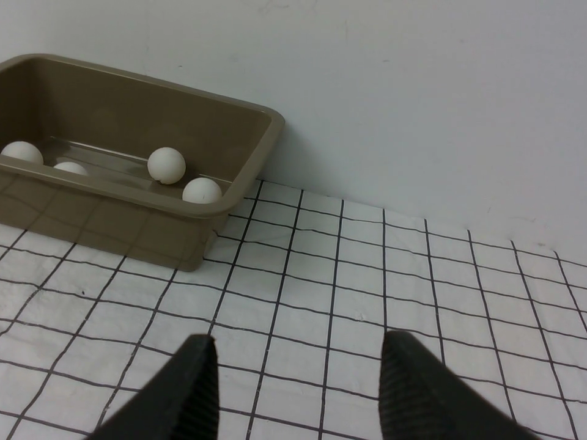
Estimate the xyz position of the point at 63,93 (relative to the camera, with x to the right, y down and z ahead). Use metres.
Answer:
(-0.259, -0.142, 0.624)

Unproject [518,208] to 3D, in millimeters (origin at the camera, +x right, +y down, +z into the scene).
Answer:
(247, -13, 615)

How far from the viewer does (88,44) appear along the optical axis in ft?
2.02

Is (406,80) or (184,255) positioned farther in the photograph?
(406,80)

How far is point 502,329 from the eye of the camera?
50.7 cm

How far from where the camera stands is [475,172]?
0.60 m

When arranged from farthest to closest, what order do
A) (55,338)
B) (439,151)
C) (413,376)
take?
(439,151) → (55,338) → (413,376)

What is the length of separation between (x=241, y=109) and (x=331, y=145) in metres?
0.11

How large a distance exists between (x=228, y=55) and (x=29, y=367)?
14.37 inches

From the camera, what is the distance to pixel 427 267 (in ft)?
1.87

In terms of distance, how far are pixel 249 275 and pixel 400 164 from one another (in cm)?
22.1

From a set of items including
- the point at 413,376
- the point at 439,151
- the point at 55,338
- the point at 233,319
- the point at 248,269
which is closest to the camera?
the point at 413,376

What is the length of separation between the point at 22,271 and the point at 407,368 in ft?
1.48

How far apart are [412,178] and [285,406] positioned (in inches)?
12.59

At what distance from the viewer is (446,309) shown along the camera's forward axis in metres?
0.52

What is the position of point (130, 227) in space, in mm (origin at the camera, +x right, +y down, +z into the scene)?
(-140, 7, 474)

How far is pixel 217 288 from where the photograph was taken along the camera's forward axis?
0.49m

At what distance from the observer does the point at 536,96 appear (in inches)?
21.57

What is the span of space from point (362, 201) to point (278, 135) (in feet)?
0.49

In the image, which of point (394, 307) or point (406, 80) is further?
point (406, 80)

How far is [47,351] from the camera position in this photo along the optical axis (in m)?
0.41

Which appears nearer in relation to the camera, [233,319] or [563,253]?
[233,319]

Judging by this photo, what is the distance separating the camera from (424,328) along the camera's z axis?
492 millimetres
